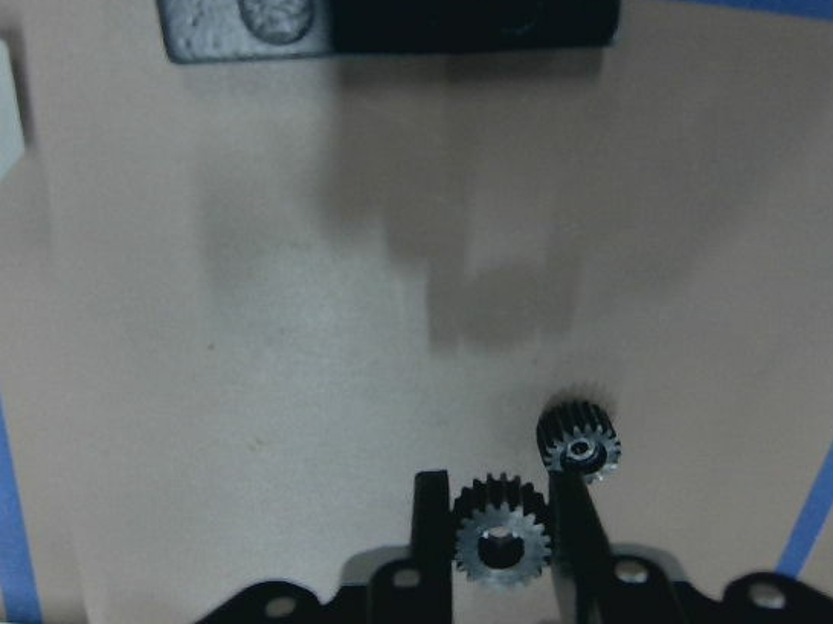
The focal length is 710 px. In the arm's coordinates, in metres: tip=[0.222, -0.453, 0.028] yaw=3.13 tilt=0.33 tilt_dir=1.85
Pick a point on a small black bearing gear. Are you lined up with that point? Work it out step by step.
Small black bearing gear: pixel (499, 548)
Going straight down, the gripper lands at: (498, 514)
Gap right in the image ~ -0.002 m
Gap up in the image ~ 0.001 m
Image right, in the arm's axes = (cos(yaw), sin(yaw)) = (cos(3.13), sin(3.13)) = (-1.000, 0.012)
Image up, in the arm's axes = (-sin(yaw), cos(yaw)) = (-0.012, -1.000)
Move = gap right * image right + gap up * image up = -0.002 * (-1.000, 0.012) + 0.001 * (-0.012, -1.000) = (0.002, -0.001) m
Target = tip + move = (0.222, -0.453) + (0.002, -0.001) = (0.224, -0.454) m
Distance to move = sqrt(0.002**2 + (-0.001)**2) = 0.002 m
Lined up (within 0.02 m)? 0.002 < 0.02, so yes
